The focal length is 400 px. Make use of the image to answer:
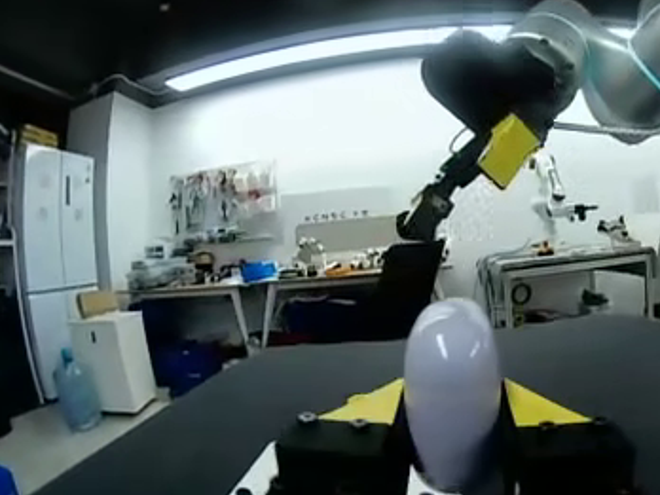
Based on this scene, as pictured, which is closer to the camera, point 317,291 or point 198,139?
point 317,291

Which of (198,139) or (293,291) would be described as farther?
(198,139)

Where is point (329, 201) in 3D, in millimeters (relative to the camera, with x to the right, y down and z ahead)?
(-12, -358, 3197)

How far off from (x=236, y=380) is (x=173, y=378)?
8.095ft

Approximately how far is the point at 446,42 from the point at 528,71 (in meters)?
0.069

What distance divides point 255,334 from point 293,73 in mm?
2230

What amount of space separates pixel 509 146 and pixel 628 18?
136.95 inches

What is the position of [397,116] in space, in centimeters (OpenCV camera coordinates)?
(50.8, -105.4, 308.1)

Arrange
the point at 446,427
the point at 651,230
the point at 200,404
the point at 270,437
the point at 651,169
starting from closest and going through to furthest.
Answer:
the point at 446,427
the point at 270,437
the point at 200,404
the point at 651,230
the point at 651,169

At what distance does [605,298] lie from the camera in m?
2.482

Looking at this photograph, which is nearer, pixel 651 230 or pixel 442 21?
pixel 651 230

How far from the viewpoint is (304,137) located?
3.300m

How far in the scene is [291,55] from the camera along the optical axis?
2994 millimetres

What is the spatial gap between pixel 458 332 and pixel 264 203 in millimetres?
3343

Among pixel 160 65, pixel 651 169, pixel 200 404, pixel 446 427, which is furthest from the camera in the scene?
pixel 160 65

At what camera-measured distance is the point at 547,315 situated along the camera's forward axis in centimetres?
254.9

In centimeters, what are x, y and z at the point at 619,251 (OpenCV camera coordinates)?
(164.1, 3.5, 186.4)

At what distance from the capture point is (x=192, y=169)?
11.865ft

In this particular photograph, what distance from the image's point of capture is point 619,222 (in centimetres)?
201.7

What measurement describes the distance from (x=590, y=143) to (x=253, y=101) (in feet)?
9.703

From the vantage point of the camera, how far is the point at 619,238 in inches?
78.61

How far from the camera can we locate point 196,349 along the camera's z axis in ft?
8.832

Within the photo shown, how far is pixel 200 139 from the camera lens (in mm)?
3617
